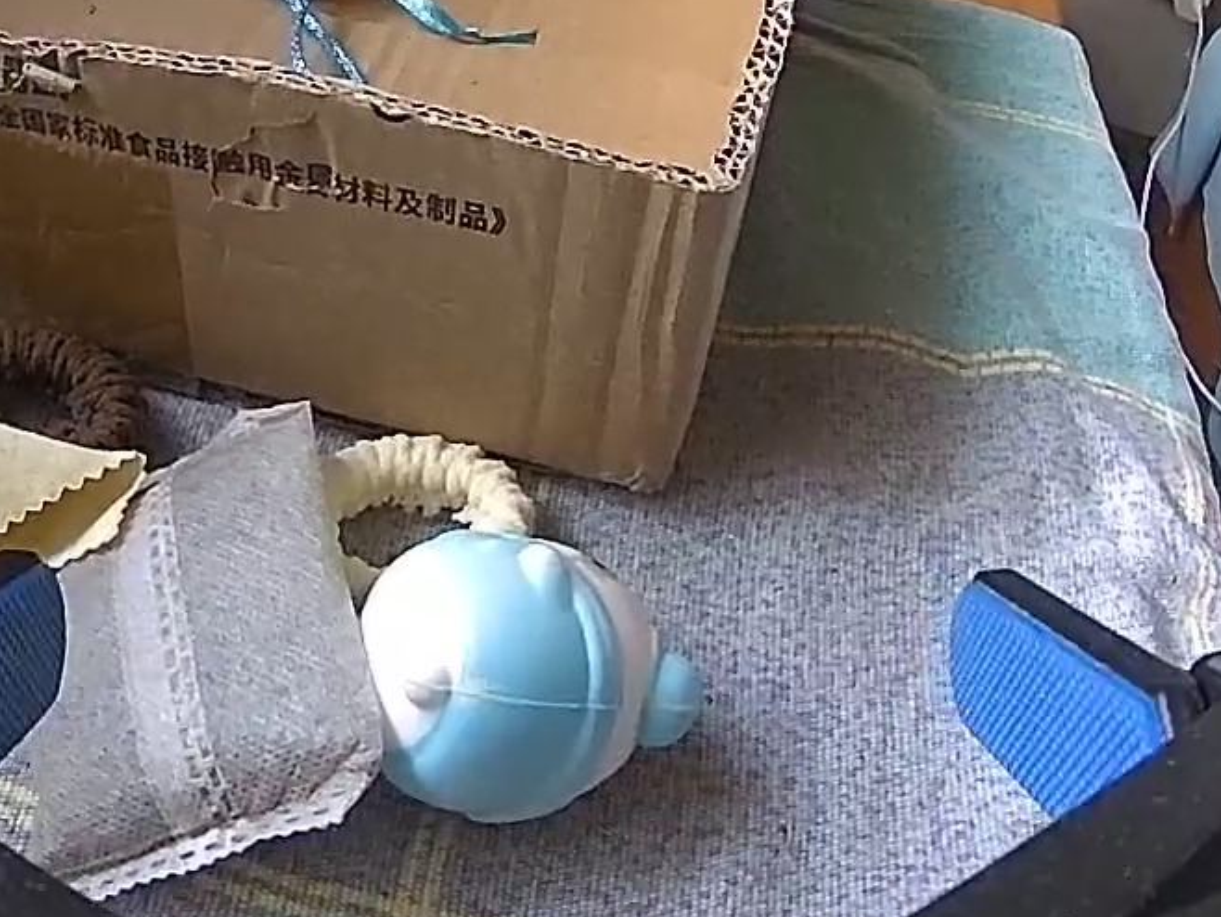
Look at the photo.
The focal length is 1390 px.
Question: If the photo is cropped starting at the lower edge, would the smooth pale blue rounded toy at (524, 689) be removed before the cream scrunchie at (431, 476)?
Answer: Yes

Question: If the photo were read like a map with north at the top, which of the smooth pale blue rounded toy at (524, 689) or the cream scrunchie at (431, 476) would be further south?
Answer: The smooth pale blue rounded toy

